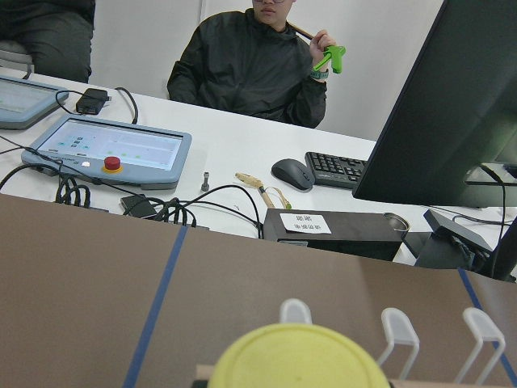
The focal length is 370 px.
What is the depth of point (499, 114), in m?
0.536
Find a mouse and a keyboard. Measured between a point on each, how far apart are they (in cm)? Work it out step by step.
Mouse: at (292, 171), depth ~ 85.3 cm
Keyboard: at (338, 171), depth ~ 91.6 cm
Offset in the image plane ~ 11.8 cm
Depth offset = 91.6 - 85.3 = 6.3 cm
Straight-line distance = sqrt(offset in the image plane**2 + depth offset**2) = sqrt(11.8**2 + 6.3**2) = 13.4 cm
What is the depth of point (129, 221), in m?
0.495
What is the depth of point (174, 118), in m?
1.029
